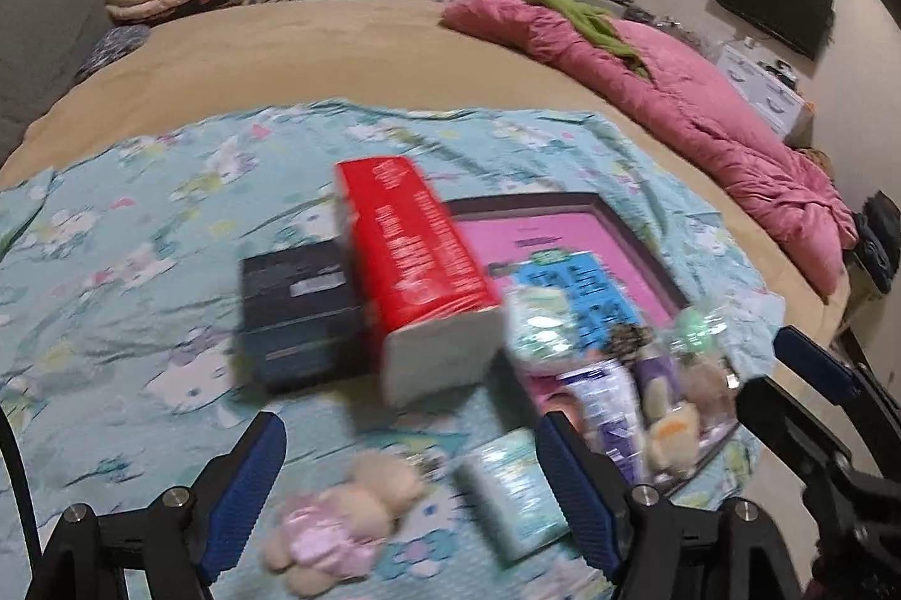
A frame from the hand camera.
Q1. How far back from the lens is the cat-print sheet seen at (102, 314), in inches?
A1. 10.5 inches

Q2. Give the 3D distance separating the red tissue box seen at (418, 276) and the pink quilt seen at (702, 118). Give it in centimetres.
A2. 85.3 centimetres

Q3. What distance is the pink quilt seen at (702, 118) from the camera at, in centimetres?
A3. 60.5 centimetres

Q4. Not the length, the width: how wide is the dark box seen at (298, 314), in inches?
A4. 3.1 inches

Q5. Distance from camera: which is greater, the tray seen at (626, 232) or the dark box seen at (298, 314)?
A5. The tray

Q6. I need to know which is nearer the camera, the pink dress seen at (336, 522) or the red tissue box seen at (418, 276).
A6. The pink dress

